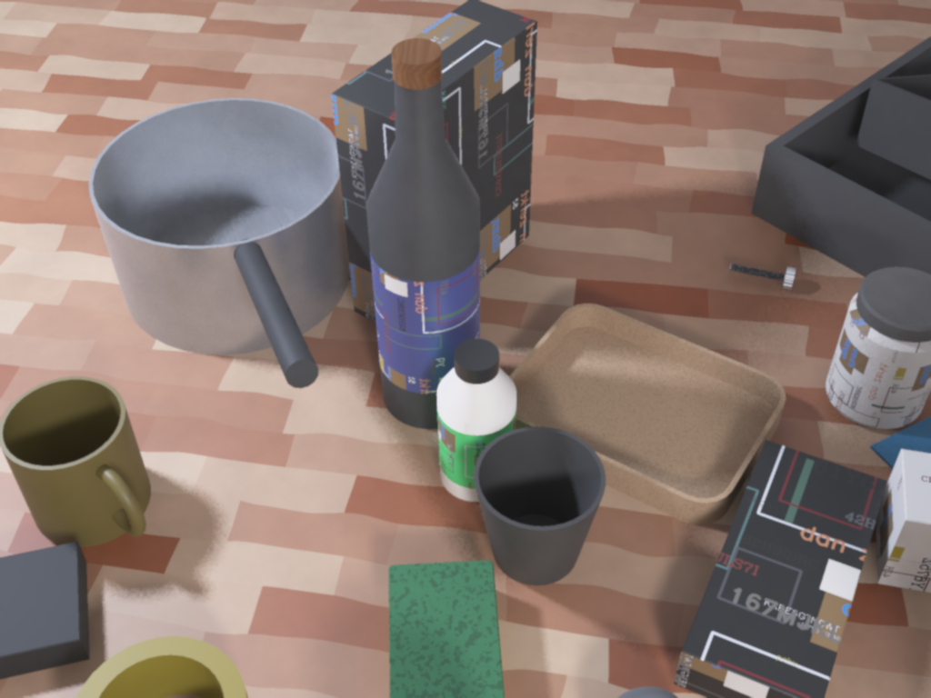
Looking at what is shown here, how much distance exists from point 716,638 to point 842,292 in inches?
15.54

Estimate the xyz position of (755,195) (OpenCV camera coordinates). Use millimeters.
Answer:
(262, -138, 1040)

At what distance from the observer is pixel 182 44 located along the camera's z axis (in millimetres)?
1273

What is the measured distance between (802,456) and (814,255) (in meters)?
0.273

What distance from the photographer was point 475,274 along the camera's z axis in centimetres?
79.3

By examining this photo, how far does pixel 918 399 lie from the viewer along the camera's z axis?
0.848m

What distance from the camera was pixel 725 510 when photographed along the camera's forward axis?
0.813 metres

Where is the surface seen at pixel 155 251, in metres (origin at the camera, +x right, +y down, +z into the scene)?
(-0.231, -0.073, 0.858)

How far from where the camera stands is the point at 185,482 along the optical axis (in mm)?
841

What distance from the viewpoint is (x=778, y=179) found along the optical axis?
1011mm

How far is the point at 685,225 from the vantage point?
1044mm

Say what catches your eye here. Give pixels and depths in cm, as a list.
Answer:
- jar (885, 350): 81.2 cm
- bottle (422, 244): 74.5 cm

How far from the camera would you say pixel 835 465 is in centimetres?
79.5

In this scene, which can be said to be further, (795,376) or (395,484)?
(795,376)

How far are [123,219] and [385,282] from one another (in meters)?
0.315

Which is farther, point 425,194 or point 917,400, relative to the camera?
point 917,400

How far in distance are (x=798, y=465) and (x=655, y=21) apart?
677 mm

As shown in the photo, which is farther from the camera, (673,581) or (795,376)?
(795,376)
